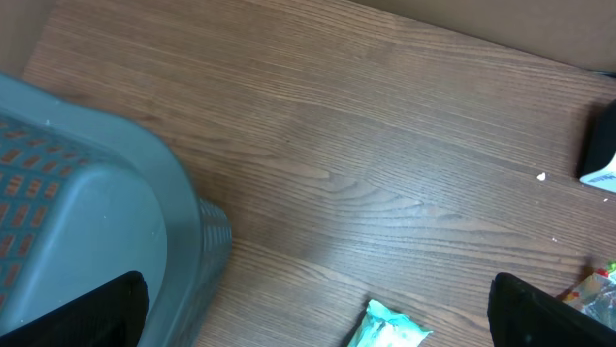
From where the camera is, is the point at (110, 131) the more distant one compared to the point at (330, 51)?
No.
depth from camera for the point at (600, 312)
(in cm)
40.9
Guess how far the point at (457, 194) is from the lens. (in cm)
43.8
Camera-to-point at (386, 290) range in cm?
42.5
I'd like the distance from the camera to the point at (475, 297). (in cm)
42.0
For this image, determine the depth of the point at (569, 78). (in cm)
45.4
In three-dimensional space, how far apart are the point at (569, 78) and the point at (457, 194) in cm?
23.7
